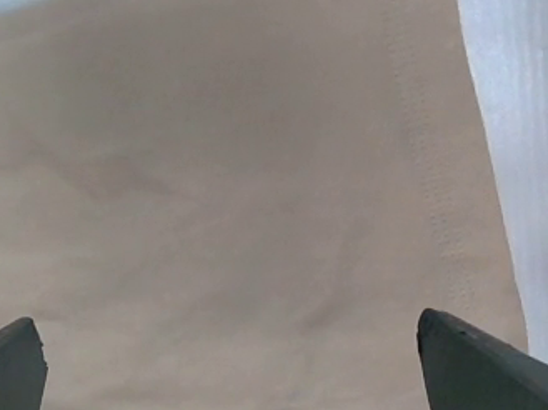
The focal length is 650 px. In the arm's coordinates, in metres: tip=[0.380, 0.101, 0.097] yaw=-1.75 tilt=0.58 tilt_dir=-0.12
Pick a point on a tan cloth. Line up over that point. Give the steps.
Tan cloth: at (210, 164)
Where the gripper would land: (242, 232)
Gap right in the picture ≈ -0.010 m
Gap up in the picture ≈ 0.024 m
Picture right, in the arm's axes = (cos(yaw), sin(yaw)) = (cos(-1.75), sin(-1.75)) = (-0.178, -0.984)
Picture up, in the arm's axes = (-sin(yaw), cos(yaw)) = (0.984, -0.178)
Move = gap right × picture right + gap up × picture up = -0.010 × (-0.178, -0.984) + 0.024 × (0.984, -0.178) = (0.025, 0.006) m
Goal = tip + move = (0.380, 0.101) + (0.025, 0.006) = (0.405, 0.107) m
Length of the move = √(0.025² + 0.006²) = 0.026 m
Lined up before moving (within 0.02 m)? 0.026 ≥ 0.02, so no
